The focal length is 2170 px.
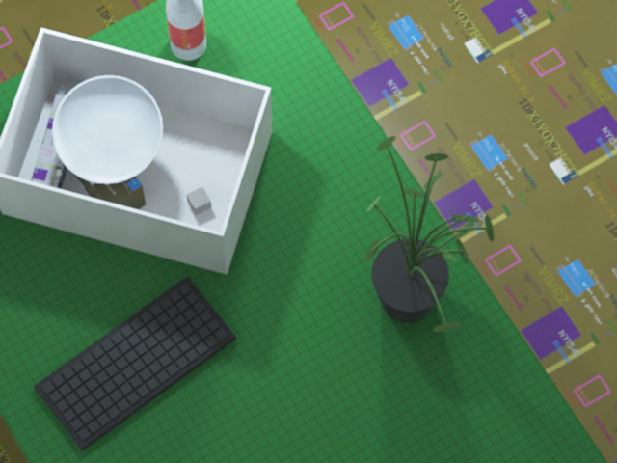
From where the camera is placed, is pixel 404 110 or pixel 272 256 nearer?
pixel 272 256

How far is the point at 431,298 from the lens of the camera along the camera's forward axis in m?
3.349

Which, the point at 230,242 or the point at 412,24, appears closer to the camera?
the point at 230,242

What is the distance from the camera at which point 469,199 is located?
4.229m

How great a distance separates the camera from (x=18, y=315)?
3.452 m

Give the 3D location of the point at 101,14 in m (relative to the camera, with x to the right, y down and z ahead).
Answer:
(-0.417, -0.436, 4.373)

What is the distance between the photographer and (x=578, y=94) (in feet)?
14.145

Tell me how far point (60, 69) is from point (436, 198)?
0.954m

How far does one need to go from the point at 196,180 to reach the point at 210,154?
0.051 meters

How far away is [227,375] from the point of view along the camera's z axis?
341.6 centimetres

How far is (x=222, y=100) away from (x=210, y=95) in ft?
0.067

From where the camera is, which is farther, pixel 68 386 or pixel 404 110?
pixel 404 110

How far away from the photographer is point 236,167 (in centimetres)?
354.2

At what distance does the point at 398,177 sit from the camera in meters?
3.163

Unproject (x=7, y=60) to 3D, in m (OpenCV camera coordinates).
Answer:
(-0.602, -0.342, 4.336)

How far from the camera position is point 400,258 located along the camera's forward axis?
11.065 feet

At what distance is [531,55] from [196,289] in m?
1.174
